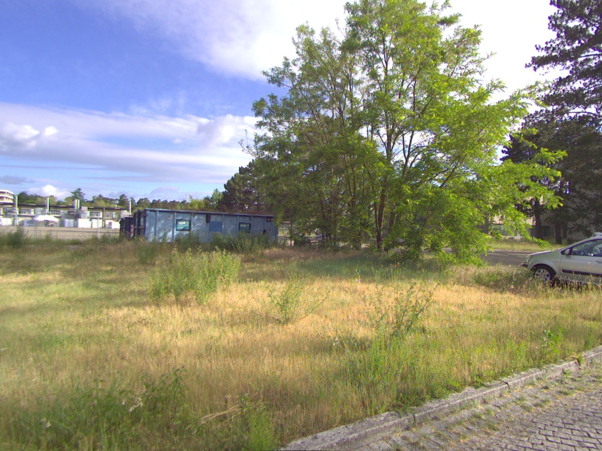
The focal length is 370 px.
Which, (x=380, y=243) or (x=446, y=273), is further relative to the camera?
(x=380, y=243)

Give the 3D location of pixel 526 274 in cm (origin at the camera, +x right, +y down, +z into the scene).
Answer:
(585, 124, 962)

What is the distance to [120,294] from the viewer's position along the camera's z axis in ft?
24.2

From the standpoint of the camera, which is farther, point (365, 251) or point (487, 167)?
point (365, 251)

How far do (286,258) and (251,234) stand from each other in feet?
9.61

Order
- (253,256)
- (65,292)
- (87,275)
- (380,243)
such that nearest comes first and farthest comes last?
(65,292), (87,275), (253,256), (380,243)

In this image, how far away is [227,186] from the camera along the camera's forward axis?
7877 cm

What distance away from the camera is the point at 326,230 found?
14.4m

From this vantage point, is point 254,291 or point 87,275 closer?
point 254,291

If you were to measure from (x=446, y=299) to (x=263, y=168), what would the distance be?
378 inches

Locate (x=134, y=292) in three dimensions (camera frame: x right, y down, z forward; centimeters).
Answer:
(-345, 134, 766)

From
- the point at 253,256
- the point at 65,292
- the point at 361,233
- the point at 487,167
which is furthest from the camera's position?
the point at 361,233

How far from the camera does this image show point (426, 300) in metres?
7.63

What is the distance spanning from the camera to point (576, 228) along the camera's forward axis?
5191 centimetres

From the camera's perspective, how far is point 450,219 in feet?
34.1

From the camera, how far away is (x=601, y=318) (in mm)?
5864

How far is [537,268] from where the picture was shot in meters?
10.2

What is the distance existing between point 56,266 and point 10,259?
1.83m

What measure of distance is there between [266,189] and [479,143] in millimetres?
8376

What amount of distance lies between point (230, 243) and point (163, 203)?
4.71 meters

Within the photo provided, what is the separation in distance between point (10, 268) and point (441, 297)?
11.1 meters

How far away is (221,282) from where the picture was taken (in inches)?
300

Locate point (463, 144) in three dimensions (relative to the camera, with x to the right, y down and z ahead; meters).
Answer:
(4.29, -2.07, 9.81)
